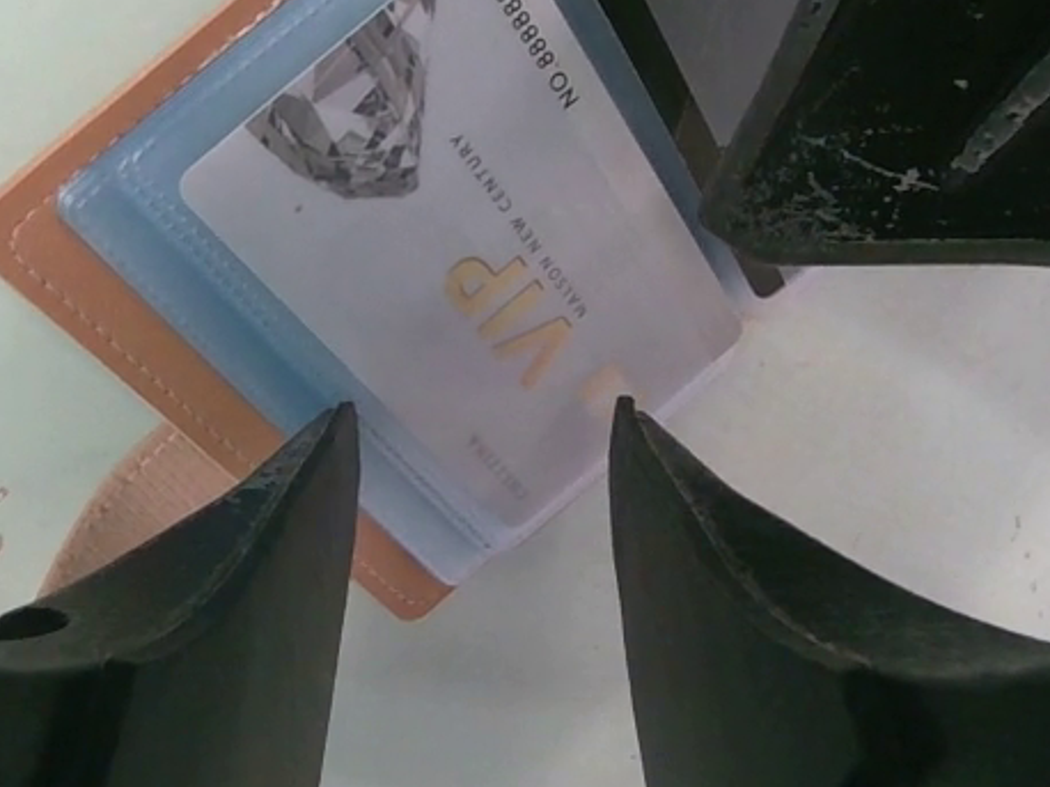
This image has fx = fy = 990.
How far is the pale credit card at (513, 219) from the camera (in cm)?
14.4
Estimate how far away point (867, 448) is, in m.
0.221
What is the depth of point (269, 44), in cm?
12.0
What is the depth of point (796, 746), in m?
0.060
